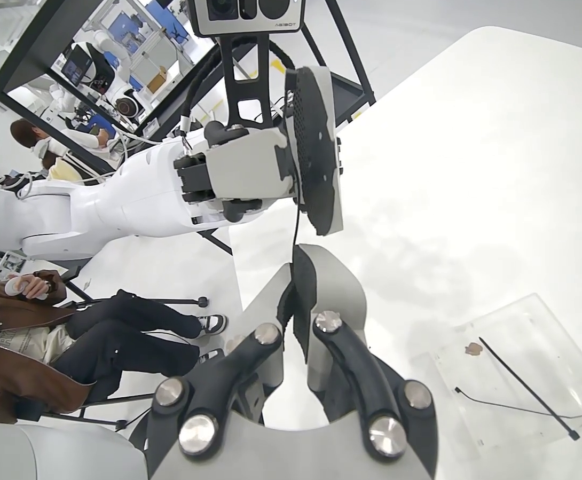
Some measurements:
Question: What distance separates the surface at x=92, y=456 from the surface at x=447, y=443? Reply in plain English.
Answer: Between the surface at x=92, y=456 and the surface at x=447, y=443, the distance is 43.9 cm.

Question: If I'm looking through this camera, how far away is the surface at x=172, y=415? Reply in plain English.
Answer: Measured from the camera, the surface at x=172, y=415 is 6.3 cm away.

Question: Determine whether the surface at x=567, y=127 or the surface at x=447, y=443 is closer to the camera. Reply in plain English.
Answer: Between the surface at x=567, y=127 and the surface at x=447, y=443, the lens is nearest to the surface at x=447, y=443.

